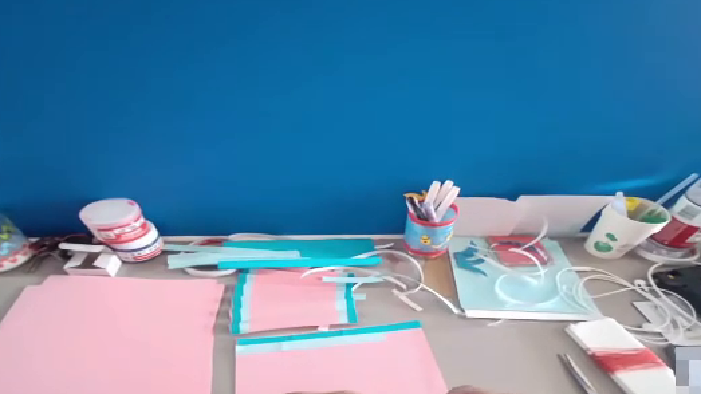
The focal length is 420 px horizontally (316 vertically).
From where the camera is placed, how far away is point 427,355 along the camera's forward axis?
431 millimetres

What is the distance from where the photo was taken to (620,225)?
550 mm

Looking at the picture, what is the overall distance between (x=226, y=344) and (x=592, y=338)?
41.4cm

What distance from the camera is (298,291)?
0.50 m

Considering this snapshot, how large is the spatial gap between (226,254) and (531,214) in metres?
0.42

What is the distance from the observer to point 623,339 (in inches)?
17.58

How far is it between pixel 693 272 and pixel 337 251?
0.47m

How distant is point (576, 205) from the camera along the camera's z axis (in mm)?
576

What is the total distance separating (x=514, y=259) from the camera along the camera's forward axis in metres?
0.57

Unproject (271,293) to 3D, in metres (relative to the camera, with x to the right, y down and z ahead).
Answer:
(-0.098, 0.158, 0.497)

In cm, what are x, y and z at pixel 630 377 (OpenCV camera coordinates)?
(29.1, 24.9, 40.2)

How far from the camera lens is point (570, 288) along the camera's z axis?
523 mm

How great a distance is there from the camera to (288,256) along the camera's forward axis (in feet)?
1.84

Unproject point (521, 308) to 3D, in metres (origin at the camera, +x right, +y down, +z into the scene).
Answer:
(0.207, 0.180, 0.487)

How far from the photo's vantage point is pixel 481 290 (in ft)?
1.68

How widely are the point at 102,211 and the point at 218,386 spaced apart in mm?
303
